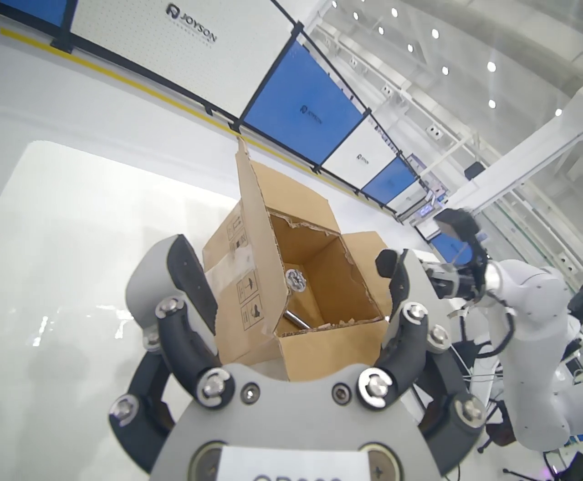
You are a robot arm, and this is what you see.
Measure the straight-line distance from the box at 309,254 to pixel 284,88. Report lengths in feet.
~7.6ft
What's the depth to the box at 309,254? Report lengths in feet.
~2.0ft
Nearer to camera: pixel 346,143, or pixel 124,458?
pixel 124,458
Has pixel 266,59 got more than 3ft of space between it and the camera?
yes
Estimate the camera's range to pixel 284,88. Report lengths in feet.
~7.3ft
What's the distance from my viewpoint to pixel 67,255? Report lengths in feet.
~0.9ft
